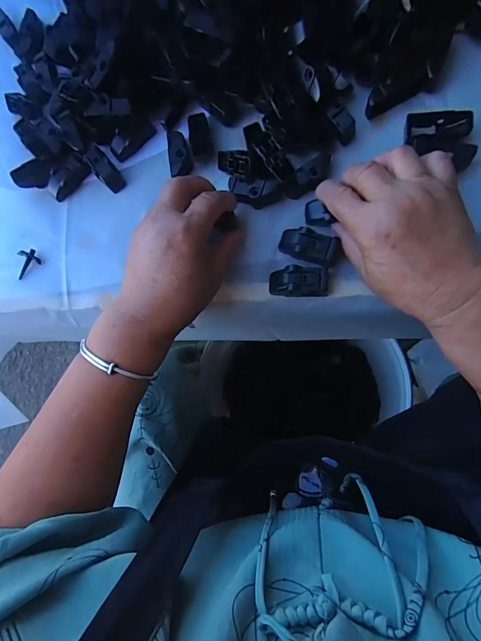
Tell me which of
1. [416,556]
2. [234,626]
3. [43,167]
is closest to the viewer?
[234,626]

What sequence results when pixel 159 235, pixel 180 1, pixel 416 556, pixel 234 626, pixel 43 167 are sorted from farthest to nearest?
pixel 43 167
pixel 180 1
pixel 159 235
pixel 416 556
pixel 234 626

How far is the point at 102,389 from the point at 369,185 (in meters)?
0.242

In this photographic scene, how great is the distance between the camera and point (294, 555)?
0.237m

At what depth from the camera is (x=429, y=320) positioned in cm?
26.5

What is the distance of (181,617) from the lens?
20.2cm

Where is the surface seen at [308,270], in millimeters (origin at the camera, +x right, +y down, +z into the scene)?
(56, -40, 317)

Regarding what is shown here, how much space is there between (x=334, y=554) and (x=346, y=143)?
33.3cm

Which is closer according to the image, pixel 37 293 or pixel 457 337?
pixel 457 337

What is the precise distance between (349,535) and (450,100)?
36.9 centimetres

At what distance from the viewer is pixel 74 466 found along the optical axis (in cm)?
26.4

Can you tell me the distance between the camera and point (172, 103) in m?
0.370

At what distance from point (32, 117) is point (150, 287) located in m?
0.252

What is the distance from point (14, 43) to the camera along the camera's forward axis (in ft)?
1.376

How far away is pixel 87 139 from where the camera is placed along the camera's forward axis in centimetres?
38.5

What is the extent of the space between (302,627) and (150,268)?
9.80 inches

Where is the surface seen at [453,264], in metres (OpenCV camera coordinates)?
(0.141, -0.036, 0.253)

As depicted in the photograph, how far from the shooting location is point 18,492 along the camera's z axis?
256 millimetres

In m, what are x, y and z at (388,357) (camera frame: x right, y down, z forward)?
(0.216, 0.056, 0.543)

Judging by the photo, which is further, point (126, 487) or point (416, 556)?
point (126, 487)

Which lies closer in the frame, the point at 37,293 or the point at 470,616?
the point at 470,616

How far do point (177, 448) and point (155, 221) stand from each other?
246 millimetres

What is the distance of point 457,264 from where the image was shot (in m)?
0.253
